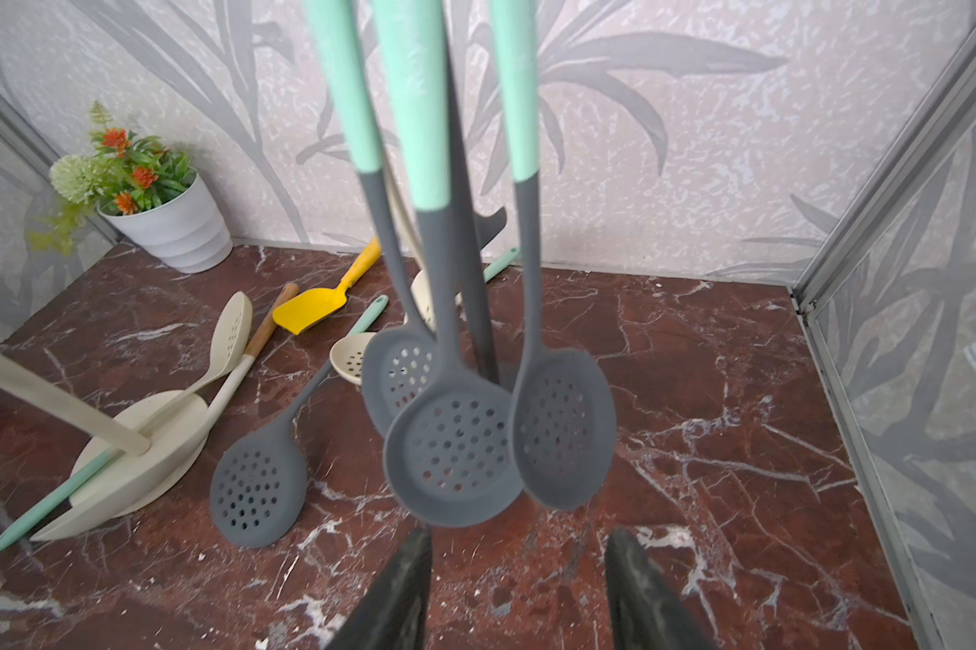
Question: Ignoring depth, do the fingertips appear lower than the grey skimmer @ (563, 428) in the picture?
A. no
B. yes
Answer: B.

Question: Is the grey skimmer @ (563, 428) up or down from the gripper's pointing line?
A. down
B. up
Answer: A.

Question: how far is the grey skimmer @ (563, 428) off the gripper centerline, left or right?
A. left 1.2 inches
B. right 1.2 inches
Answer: B.

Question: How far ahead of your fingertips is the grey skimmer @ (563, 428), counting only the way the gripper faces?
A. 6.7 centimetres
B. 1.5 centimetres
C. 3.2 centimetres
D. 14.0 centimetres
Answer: D.

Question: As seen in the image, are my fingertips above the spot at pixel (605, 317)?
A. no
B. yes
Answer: A.

